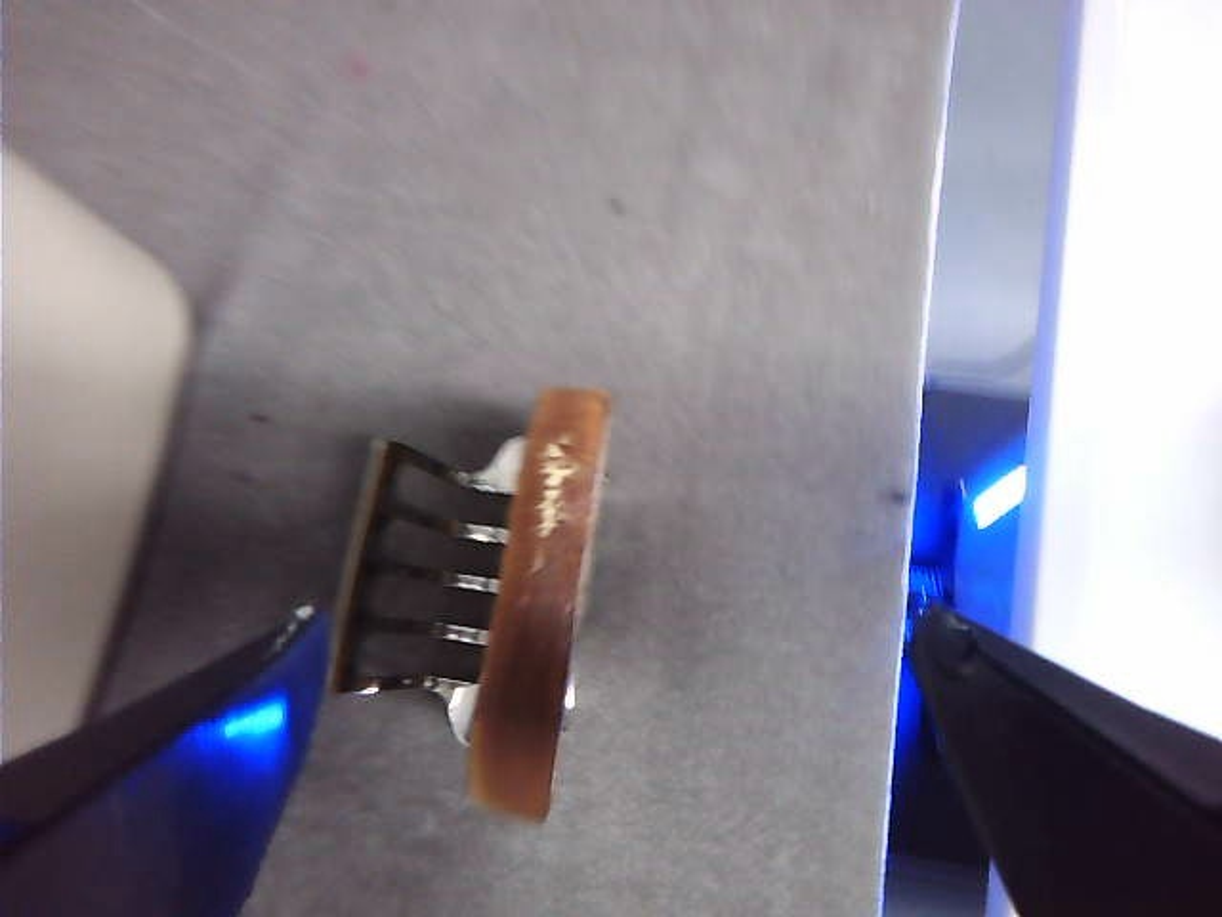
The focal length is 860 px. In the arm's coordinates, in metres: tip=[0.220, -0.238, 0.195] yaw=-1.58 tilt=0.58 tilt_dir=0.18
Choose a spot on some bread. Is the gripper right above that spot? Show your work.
Bread: pixel (547, 591)
Where the gripper would land: (690, 640)
Offset right in the picture ~ -0.022 m
Offset up in the picture ~ 0.010 m
Picture right, in the arm's axes = (cos(yaw), sin(yaw)) = (cos(-1.58), sin(-1.58)) = (-0.009, -1.000)
Picture up, in the arm's axes = (-sin(yaw), cos(yaw)) = (1.000, -0.009)
Move = offset right * picture right + offset up * picture up = -0.022 * (-0.009, -1.000) + 0.010 * (1.000, -0.009) = (0.010, 0.022) m
Target = tip + move = (0.220, -0.238) + (0.010, 0.022) = (0.230, -0.216) m
Length of the move = sqrt(0.010**2 + 0.022**2) = 0.024 m
Lined up (within 0.02 m)? 0.024 >= 0.02, so no
